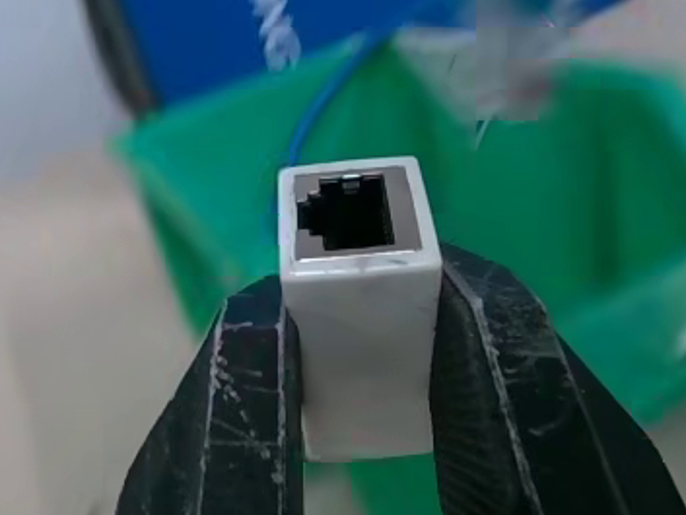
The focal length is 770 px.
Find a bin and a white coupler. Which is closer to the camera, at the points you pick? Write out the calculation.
Bin: at (679, 245), depth ≈ 18.2 cm
White coupler: at (356, 288), depth ≈ 8.4 cm
Depths: 8.4 < 18.2
Answer: white coupler
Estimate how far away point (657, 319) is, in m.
0.161
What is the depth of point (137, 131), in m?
0.266
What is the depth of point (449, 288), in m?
0.082
